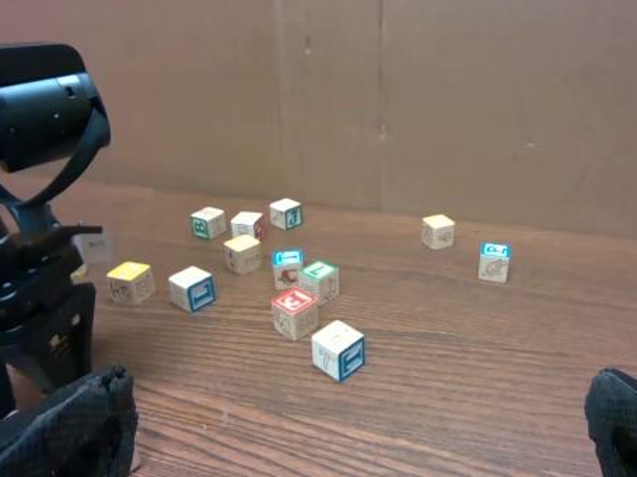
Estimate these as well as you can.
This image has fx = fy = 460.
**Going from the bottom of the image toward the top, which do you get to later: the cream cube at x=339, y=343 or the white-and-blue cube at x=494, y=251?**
the white-and-blue cube

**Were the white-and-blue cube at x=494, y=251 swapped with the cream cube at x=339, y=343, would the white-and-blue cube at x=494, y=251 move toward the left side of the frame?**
yes

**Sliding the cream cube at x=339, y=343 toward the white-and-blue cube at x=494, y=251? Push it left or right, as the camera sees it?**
right

